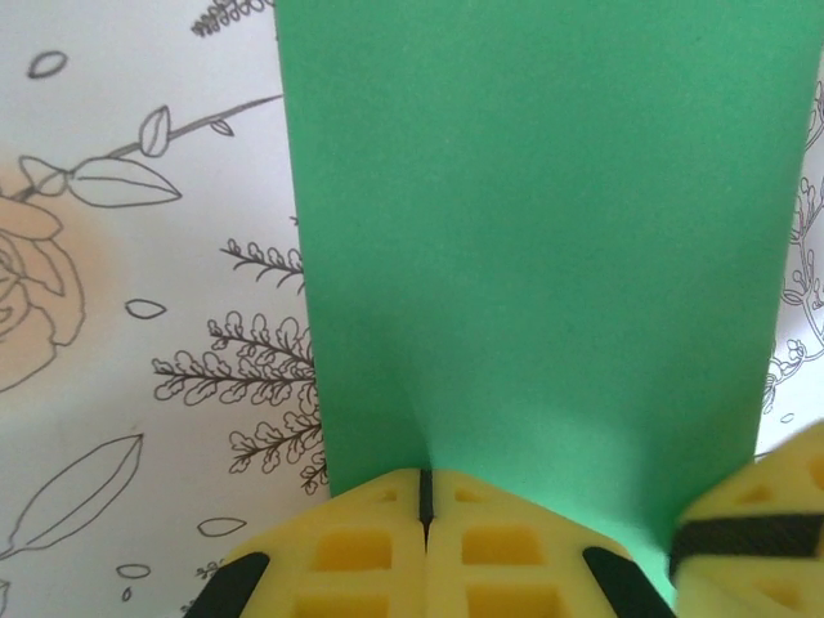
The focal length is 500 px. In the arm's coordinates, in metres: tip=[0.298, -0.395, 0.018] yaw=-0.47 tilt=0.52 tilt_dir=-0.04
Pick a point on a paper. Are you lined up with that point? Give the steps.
Paper: at (161, 425)
Going straight down, the gripper lands at: (425, 493)
Offset right in the picture ≈ -0.042 m
Offset up in the picture ≈ 0.023 m
Picture right, in the arm's axes = (cos(yaw), sin(yaw)) = (cos(-0.47), sin(-0.47)) = (0.892, -0.453)
Picture up, in the arm's axes = (-sin(yaw), cos(yaw)) = (0.453, 0.892)
Move = offset right × picture right + offset up × picture up = -0.042 × (0.892, -0.453) + 0.023 × (0.453, 0.892) = (-0.027, 0.040) m
Goal = tip + move = (0.298, -0.395) + (-0.027, 0.040) = (0.271, -0.355) m
Distance to move = √((-0.027)² + 0.040²) = 0.048 m
Lined up (within 0.02 m)? 0.048 ≥ 0.02, so no
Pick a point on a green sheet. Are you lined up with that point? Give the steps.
Green sheet: at (545, 187)
Going straight down, the gripper lands at: (425, 493)
Offset right in the picture ≈ 0.022 m
Offset up in the picture ≈ 0.055 m
Picture right, in the arm's axes = (cos(yaw), sin(yaw)) = (cos(-0.47), sin(-0.47)) = (0.892, -0.453)
Picture up, in the arm's axes = (-sin(yaw), cos(yaw)) = (0.453, 0.892)
Move = offset right × picture right + offset up × picture up = 0.022 × (0.892, -0.453) + 0.055 × (0.453, 0.892) = (0.045, 0.039) m
Goal = tip + move = (0.298, -0.395) + (0.045, 0.039) = (0.343, -0.356) m
Distance to move = √(0.045² + 0.039²) = 0.060 m
Lined up (within 0.02 m)? 0.060 ≥ 0.02, so no
